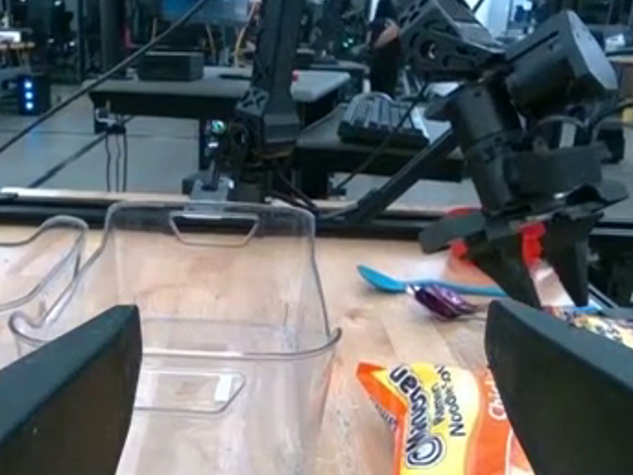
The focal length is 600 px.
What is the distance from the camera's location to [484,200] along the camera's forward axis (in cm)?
52.9

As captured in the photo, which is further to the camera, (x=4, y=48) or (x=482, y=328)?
(x=4, y=48)

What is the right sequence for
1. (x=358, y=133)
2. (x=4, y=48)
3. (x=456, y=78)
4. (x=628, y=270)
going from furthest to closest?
1. (x=4, y=48)
2. (x=358, y=133)
3. (x=628, y=270)
4. (x=456, y=78)

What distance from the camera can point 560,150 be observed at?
483 millimetres

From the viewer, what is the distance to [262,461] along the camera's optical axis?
1.060 feet

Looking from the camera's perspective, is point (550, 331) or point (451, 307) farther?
point (451, 307)

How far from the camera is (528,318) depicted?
9.9 centimetres

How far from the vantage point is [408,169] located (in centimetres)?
78.1

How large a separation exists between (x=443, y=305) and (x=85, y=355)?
52.8 cm

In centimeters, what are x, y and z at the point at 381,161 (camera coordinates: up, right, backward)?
(13.4, 11.0, -106.9)

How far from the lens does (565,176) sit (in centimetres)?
48.1

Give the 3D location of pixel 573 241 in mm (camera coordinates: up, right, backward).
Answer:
(-3, 217, -536)

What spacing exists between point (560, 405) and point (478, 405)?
0.877ft

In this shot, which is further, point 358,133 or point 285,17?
point 358,133

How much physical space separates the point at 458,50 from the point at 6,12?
17.472ft

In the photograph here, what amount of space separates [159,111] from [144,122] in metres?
0.282

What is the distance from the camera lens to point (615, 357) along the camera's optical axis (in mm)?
84

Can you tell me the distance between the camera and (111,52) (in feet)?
3.846

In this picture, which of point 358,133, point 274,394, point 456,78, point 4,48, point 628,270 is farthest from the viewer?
point 4,48

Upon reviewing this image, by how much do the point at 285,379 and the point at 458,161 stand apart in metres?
0.638

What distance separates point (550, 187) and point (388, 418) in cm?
22.9

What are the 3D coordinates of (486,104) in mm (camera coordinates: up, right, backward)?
(115, 145, -529)

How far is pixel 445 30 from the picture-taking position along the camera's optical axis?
21.01 inches
